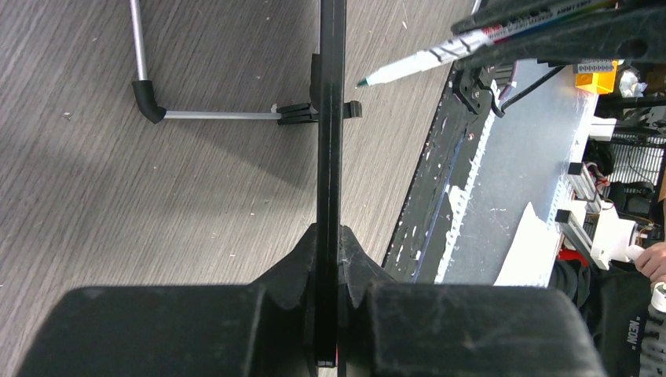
When point (642, 143) and point (184, 302) are compared by distance to the camera, the closer is point (184, 302).
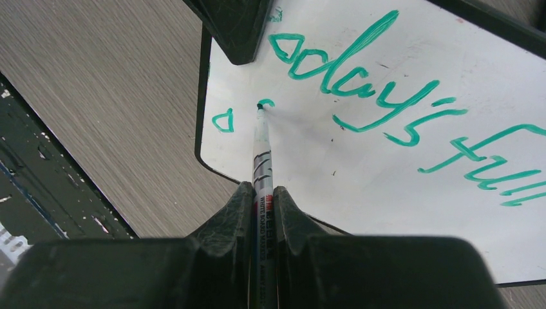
When point (108, 214) and point (322, 67) are compared by distance to the camera, the closer is point (322, 67).
